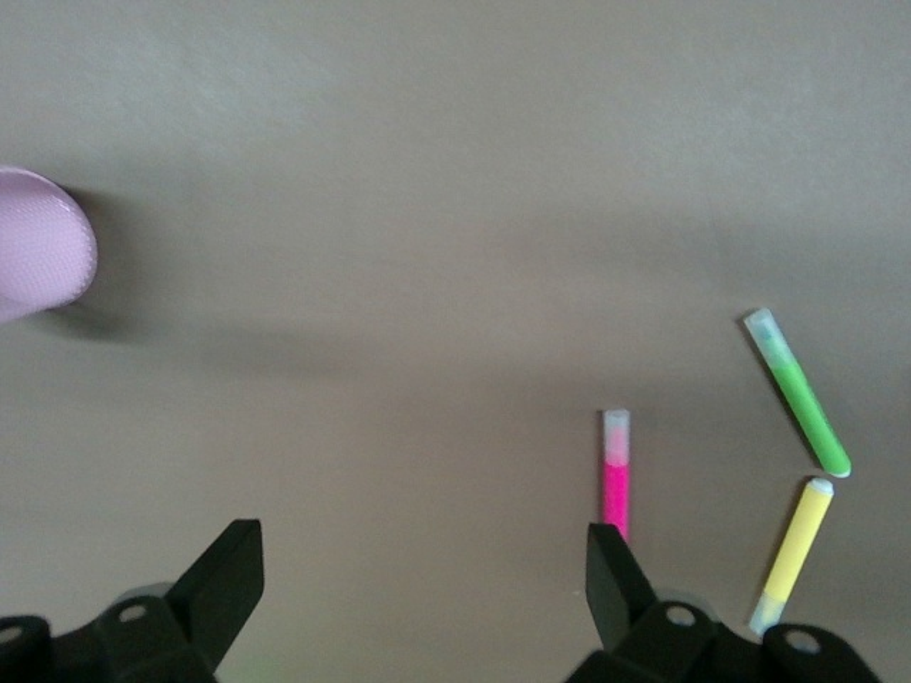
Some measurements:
Should a rope on the pink cup be pulled leftwards to centre it in the frame?
Answer: no
Printed on a clear overhead transparency and flipped over, which side of the pink marker @ <615, 484> would the pink cup show up on, left or right?
Answer: right
From the wrist camera's view, on which side of the gripper, left or right, could another object sit without sharing the pink marker @ <615, 484>'s side?
Answer: left
For someone behind the camera facing the same way, is the yellow marker @ <817, 494> on their left-hand side?
Answer: no
If the hand sits mid-frame, which side of it, right or left, has less room to spare because of the yellow marker @ <817, 494>?
Answer: right
In the camera's view, which way, right or left, should the green marker @ <760, 323> be pushed to move it away from the gripper?
Answer: right
